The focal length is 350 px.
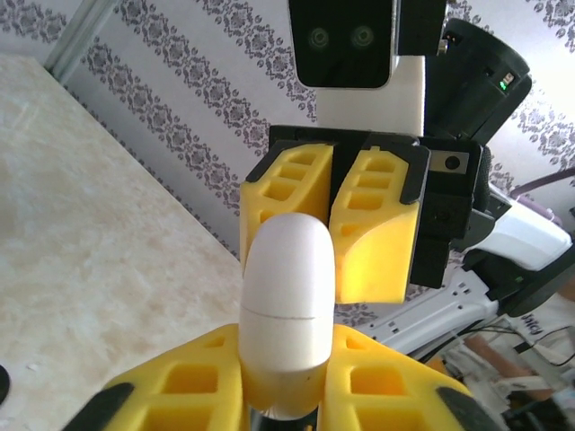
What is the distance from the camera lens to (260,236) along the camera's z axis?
0.08 metres

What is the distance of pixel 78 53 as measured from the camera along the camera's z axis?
0.76 meters

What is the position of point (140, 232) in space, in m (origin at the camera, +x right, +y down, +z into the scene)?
(-0.232, 0.023, 0.580)

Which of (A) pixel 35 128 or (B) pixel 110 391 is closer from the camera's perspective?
(B) pixel 110 391

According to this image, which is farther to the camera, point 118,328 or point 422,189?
point 118,328

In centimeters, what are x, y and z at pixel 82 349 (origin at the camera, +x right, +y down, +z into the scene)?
(-21.2, 14.0, 37.2)

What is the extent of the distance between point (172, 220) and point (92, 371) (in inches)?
13.60

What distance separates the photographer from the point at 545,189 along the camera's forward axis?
2.236 ft

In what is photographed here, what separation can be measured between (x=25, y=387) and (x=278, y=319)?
35.7cm

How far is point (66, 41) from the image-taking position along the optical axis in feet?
2.43

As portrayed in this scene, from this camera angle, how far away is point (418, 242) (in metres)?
0.16

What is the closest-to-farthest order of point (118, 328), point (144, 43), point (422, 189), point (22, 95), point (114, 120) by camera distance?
point (422, 189) < point (118, 328) < point (22, 95) < point (144, 43) < point (114, 120)

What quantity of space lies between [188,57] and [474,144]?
2.342 ft

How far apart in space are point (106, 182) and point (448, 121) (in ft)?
1.84

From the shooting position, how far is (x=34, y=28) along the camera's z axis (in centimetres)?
67.4

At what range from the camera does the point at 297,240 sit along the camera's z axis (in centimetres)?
7.5

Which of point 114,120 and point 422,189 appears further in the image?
point 114,120

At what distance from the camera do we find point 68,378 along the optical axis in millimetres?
343

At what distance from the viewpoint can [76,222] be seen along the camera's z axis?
0.49 meters

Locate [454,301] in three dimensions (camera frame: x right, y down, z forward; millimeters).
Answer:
(219, 105, 446)

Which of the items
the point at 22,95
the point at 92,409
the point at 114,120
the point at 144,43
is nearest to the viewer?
the point at 92,409

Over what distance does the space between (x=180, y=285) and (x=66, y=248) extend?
17.5 cm

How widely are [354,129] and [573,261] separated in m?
0.38
